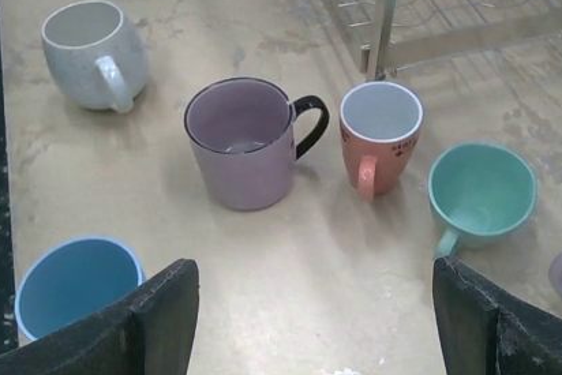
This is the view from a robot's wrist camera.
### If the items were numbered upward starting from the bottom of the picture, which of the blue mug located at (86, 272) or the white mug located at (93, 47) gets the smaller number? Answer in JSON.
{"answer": "the blue mug"}

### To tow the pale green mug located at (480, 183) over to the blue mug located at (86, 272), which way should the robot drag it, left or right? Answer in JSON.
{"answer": "left"}

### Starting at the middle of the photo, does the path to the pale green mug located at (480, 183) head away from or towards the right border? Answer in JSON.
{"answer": "towards"}

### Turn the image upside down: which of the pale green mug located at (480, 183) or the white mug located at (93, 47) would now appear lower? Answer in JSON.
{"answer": "the white mug"}

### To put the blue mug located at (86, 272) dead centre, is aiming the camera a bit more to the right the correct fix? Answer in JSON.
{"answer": "no"}

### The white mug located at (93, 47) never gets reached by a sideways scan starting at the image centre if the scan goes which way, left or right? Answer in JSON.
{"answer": "right"}

